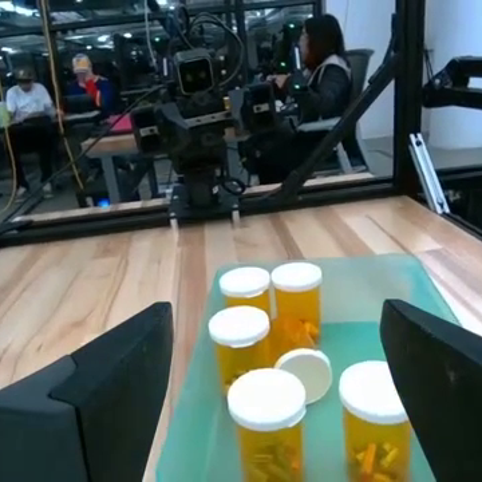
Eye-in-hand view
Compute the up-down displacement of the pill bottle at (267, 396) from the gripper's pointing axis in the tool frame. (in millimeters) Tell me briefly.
Move 112 mm down.
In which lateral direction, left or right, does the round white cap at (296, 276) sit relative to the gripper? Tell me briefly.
That's right.
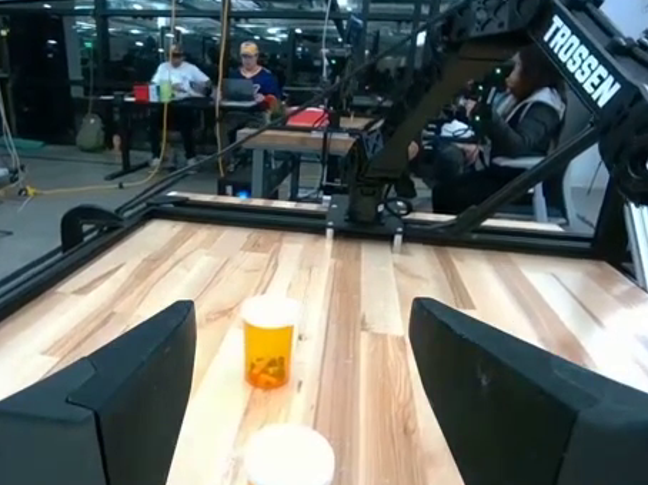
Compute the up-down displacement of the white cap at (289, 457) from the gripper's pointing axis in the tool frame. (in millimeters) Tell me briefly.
Move 125 mm down.
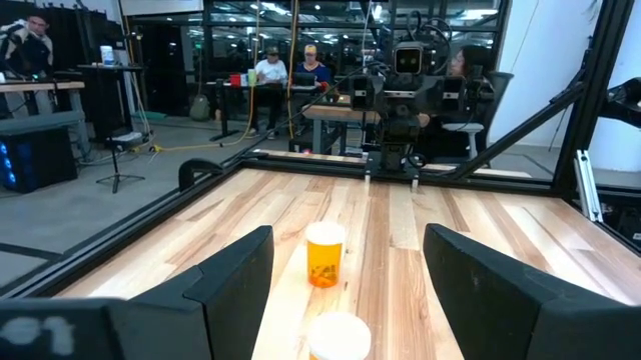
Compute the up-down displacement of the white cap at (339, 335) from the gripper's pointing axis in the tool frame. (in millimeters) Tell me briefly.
Move 125 mm down.
